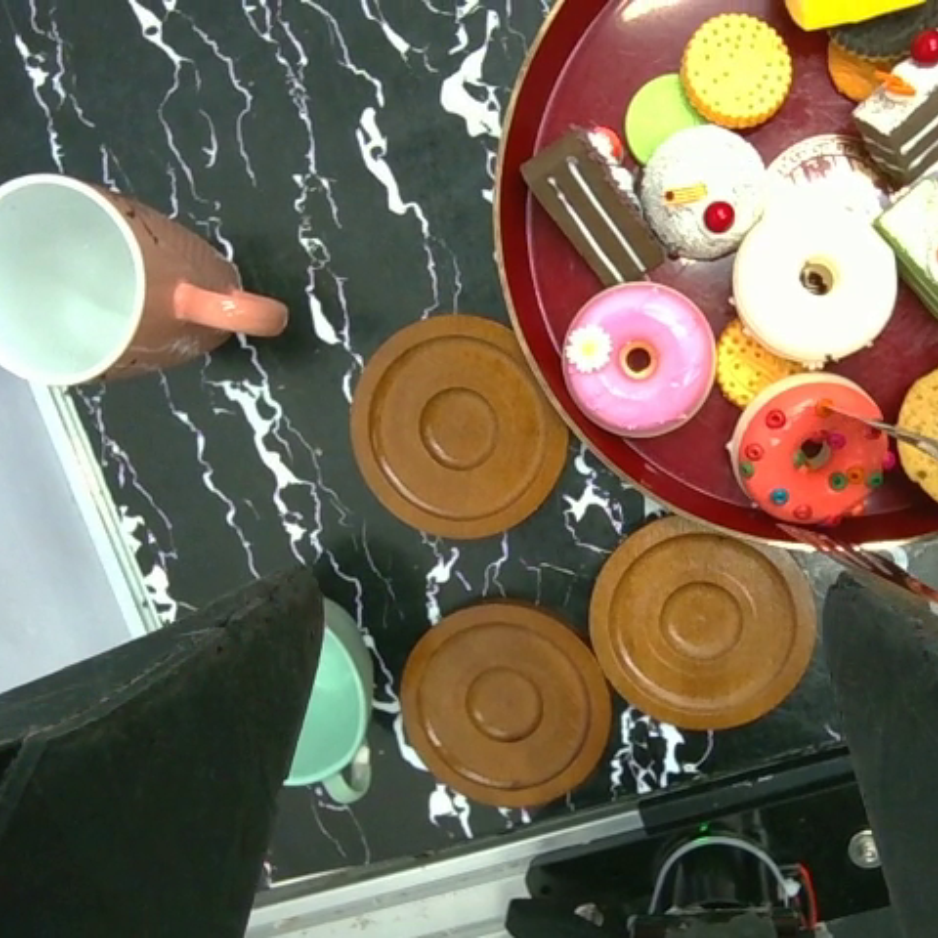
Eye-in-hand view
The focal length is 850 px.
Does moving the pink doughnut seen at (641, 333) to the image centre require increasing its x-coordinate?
no
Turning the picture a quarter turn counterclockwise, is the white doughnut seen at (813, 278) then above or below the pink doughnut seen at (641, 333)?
above
